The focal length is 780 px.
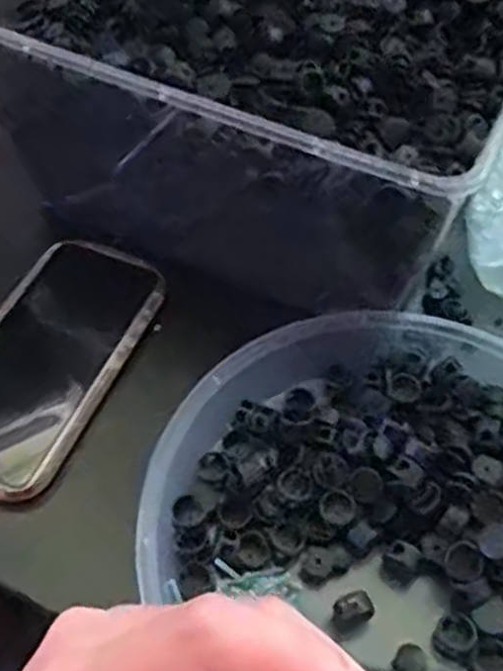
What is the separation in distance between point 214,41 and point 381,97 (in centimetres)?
11.9

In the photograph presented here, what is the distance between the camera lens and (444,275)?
1.573 ft

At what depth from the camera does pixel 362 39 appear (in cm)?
45.5

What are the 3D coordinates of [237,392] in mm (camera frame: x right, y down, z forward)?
(-7, 29, 402)

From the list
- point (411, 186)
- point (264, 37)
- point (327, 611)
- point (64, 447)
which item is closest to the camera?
point (411, 186)

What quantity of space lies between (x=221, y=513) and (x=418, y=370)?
5.16 inches

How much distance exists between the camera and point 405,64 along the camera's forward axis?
42.9cm

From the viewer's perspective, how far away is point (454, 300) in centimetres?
46.6

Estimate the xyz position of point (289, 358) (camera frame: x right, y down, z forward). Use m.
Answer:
(0.020, 0.012, 0.415)

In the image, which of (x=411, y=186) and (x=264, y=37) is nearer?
(x=411, y=186)

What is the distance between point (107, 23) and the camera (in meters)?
0.466

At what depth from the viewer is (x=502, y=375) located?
0.449 metres

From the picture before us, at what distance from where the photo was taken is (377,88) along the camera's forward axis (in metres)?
0.419

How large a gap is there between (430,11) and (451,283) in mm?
170

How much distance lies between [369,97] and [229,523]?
0.232 metres

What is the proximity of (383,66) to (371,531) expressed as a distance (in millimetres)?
254

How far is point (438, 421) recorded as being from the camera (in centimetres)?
39.7

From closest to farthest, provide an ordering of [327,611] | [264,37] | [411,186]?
[411,186] → [327,611] → [264,37]

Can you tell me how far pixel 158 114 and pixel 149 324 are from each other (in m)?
0.122

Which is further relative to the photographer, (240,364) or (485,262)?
(485,262)

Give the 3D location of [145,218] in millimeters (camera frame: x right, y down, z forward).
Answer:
(-66, -73, 481)

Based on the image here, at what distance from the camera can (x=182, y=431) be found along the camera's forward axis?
14.90 inches

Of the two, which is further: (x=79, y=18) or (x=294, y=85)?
(x=79, y=18)
